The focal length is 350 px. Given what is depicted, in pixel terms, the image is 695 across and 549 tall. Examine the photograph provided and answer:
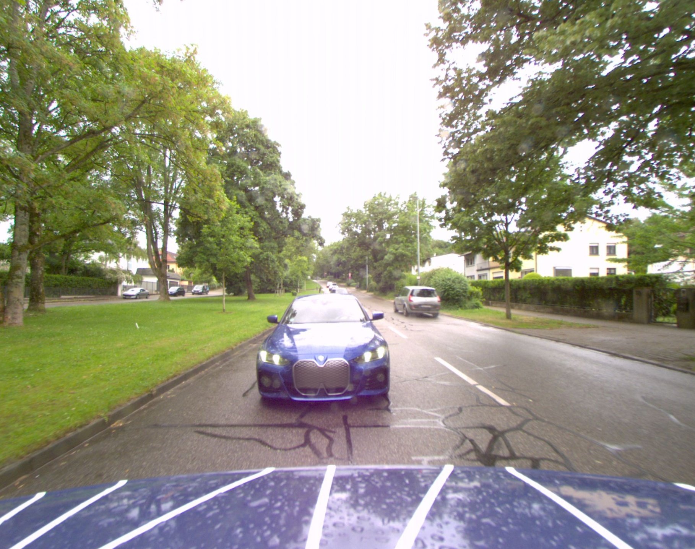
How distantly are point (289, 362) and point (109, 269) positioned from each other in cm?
4951

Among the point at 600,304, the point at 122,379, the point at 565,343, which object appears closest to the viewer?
the point at 122,379

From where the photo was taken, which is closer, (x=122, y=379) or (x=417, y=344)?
(x=122, y=379)

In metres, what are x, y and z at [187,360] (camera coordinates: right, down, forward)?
(-3.47, 1.85, 7.29)

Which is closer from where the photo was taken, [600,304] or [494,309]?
[600,304]

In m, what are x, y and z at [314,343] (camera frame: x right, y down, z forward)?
(-0.48, 1.00, 4.94)

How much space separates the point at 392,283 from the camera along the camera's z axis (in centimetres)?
4500

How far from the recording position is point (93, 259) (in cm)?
4348

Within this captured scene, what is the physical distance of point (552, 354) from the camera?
346 inches

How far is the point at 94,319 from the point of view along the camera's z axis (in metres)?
13.9

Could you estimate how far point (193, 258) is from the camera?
2737 centimetres

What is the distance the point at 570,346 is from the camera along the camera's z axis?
9846 millimetres

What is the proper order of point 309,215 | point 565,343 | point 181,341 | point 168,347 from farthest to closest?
point 309,215 > point 565,343 > point 181,341 > point 168,347

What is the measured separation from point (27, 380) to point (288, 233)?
78.0 feet

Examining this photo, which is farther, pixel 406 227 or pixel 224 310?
pixel 406 227

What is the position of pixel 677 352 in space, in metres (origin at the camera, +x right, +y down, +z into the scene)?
(8.00, 1.91, 8.77)

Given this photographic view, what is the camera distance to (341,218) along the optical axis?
161 feet

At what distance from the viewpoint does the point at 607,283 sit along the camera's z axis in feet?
49.5

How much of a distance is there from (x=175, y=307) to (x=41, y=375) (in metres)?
16.5

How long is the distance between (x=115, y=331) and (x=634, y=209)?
53.0 ft

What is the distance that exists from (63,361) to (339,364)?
19.3ft

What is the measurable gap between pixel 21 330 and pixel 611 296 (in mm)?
20967

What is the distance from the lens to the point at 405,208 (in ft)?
156
